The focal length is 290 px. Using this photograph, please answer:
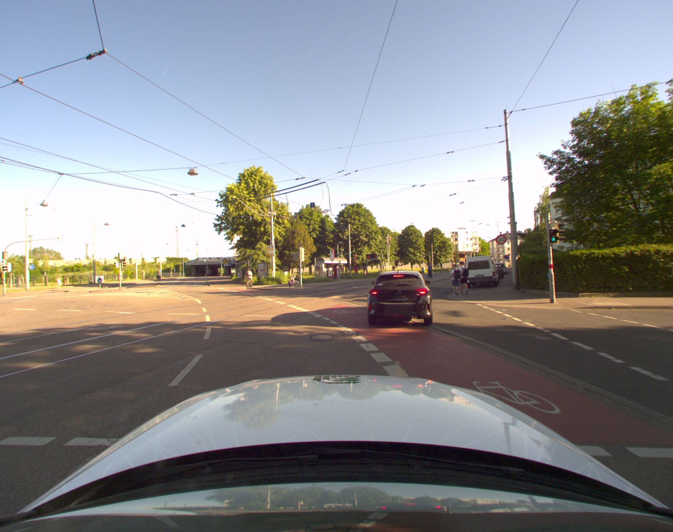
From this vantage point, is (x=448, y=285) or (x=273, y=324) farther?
(x=448, y=285)

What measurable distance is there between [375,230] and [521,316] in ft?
142

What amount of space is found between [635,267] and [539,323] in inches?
322

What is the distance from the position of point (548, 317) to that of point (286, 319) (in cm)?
783

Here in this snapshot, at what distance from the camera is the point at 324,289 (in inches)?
843

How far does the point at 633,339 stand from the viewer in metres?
5.81

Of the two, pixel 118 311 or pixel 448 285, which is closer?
pixel 118 311

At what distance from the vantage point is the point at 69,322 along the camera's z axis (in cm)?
970

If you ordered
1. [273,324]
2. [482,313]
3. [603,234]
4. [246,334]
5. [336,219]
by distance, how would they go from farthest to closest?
[336,219] > [603,234] > [482,313] > [273,324] > [246,334]

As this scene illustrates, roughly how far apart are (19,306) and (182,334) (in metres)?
14.4

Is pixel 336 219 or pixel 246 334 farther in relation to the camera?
pixel 336 219

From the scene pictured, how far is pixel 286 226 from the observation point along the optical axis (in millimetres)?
39953

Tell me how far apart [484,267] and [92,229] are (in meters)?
58.3

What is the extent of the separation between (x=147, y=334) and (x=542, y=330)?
9671mm

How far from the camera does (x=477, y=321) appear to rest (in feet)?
26.6

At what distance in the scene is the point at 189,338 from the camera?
6.98m

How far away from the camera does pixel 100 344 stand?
6.47m

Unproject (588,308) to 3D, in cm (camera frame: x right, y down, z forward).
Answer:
(879, 148, 1024)

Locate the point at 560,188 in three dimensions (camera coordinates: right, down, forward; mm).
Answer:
(12569, -4299, 16406)

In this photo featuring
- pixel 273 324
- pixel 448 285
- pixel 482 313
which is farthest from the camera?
pixel 448 285

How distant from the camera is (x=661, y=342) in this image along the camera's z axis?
220 inches

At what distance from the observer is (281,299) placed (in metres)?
15.3

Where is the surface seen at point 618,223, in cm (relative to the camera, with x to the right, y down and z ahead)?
(1530, -231, 1594)
